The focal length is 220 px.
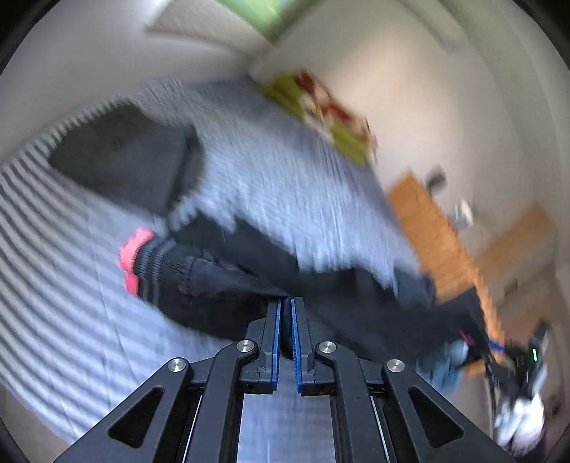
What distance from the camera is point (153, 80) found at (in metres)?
0.523

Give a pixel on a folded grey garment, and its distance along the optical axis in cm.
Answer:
(122, 163), 27.5 cm

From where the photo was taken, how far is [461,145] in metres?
1.462

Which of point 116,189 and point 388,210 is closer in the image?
point 116,189

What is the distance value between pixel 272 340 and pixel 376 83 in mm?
2108

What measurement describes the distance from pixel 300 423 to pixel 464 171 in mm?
2266

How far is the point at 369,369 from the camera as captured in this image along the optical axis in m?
0.064

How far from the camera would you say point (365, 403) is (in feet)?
0.147

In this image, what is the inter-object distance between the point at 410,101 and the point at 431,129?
0.306 metres

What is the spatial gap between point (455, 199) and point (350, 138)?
119.0cm

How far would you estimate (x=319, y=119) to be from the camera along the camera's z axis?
1.370 metres

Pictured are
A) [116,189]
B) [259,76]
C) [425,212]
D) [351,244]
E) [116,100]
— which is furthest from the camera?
[259,76]

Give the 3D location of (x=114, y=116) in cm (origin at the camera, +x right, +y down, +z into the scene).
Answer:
(-33.3, -23.2, 29.5)

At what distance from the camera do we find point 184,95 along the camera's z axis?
64.0cm

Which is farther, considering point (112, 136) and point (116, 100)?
point (116, 100)

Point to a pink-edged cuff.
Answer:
[132,256]

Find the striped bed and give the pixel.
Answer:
(50,304)

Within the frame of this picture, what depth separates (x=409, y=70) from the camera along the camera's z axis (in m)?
1.325

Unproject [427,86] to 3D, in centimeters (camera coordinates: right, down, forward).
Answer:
(124.5, -129.0, 134.1)

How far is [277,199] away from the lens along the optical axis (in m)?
0.564
